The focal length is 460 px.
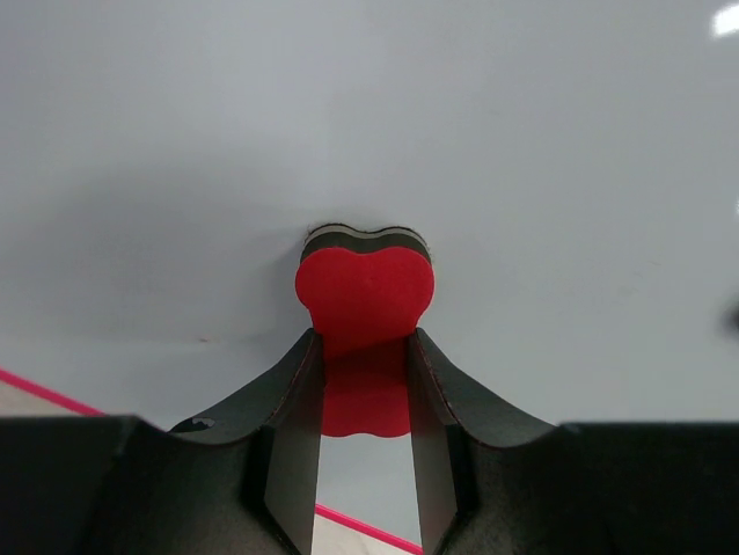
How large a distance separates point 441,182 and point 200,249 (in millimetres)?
80

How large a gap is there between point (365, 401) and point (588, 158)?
0.100 m

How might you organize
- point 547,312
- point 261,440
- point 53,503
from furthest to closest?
1. point 547,312
2. point 261,440
3. point 53,503

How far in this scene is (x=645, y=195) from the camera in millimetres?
137

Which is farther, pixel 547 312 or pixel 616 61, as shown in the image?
pixel 547 312

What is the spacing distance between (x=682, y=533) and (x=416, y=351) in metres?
0.092

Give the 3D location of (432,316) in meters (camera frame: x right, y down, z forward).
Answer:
(0.021, 0.013, 0.151)

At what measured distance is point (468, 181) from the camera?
134 millimetres

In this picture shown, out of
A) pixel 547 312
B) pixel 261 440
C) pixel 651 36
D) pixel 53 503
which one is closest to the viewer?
pixel 53 503

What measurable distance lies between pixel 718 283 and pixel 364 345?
0.116 m

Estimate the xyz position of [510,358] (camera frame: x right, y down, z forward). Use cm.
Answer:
(4.9, 2.8, 15.7)

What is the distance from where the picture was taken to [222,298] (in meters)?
0.155

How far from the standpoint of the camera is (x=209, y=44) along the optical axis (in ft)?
0.403

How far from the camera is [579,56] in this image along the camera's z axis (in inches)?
4.85

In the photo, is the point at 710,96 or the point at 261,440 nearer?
the point at 261,440

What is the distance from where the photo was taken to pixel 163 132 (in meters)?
0.134

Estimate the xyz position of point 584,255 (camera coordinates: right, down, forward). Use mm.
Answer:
(68, -7, 144)

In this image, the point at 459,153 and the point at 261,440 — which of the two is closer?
the point at 261,440

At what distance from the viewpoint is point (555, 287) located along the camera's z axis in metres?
0.146

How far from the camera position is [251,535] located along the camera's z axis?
0.064 m

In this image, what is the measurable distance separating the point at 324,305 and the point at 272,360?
4.6 centimetres

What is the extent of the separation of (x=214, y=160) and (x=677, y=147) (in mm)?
136

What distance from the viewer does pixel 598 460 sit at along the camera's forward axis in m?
0.033
